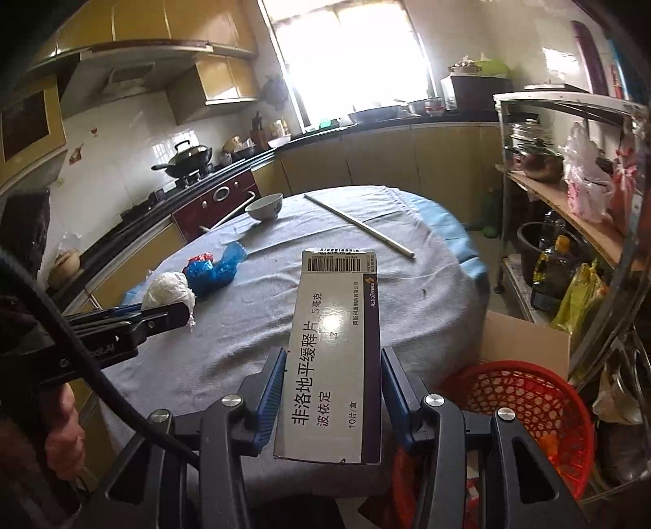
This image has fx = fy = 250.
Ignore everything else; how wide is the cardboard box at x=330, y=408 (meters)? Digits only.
0.043
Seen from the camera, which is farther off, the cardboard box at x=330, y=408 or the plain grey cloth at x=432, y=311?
plain grey cloth
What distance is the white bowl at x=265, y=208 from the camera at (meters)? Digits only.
0.643
